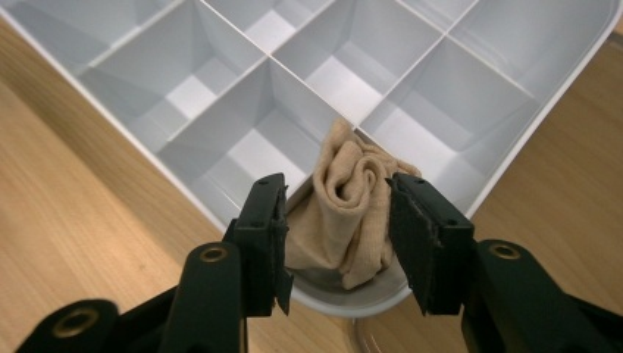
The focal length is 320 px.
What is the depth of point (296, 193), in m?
0.153
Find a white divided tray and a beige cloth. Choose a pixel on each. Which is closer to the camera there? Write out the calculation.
White divided tray: at (260, 81), depth ≈ 18.3 cm
Beige cloth: at (338, 239), depth ≈ 13.3 cm
Compare the depths: 13.3 < 18.3
Closer: beige cloth
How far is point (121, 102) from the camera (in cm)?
19.5
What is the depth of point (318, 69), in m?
0.233
